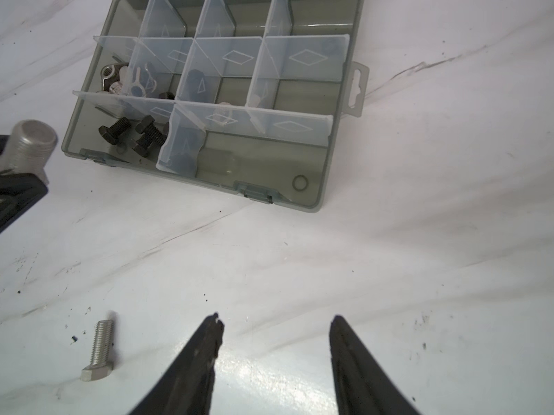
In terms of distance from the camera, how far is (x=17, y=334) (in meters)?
0.298

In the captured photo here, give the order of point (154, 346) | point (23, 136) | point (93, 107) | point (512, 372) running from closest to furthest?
point (23, 136) < point (512, 372) < point (154, 346) < point (93, 107)

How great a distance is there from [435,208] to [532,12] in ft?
0.591

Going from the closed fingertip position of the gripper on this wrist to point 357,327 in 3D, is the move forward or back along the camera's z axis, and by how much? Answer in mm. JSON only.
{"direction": "forward", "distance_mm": 105}

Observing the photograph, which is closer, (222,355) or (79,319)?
(222,355)

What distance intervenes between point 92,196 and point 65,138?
0.246 ft

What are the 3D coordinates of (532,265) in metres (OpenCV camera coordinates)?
(0.187, 0.039, 0.178)

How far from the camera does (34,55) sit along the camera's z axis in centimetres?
38.1

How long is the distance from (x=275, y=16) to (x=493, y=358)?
1.013 ft

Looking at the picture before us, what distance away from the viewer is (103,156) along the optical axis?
0.238m

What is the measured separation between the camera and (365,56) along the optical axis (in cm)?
23.0

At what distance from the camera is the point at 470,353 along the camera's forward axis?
0.592 feet

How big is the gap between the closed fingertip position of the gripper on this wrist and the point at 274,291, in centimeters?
12.9

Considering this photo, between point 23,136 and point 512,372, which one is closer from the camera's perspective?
point 23,136

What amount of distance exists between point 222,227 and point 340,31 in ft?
0.750

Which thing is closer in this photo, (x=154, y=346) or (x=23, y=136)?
(x=23, y=136)

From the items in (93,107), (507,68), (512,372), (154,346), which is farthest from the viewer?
(93,107)

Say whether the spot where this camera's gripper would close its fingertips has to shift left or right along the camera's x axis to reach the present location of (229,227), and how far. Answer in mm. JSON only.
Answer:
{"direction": "left", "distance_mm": 47}

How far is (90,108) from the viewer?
27.1cm

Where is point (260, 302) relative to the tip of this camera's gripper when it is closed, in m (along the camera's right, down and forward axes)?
(-0.013, 0.038, 0.128)

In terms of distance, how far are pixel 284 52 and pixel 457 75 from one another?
15.7 centimetres

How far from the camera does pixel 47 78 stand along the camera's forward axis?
14.24 inches

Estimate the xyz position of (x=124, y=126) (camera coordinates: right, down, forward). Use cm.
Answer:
(-19.4, -9.7, 28.7)

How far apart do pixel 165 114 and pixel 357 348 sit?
264 millimetres

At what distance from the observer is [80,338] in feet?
0.895

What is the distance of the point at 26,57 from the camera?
0.386 metres

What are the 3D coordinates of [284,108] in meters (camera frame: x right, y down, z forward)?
(0.007, -0.099, 0.243)
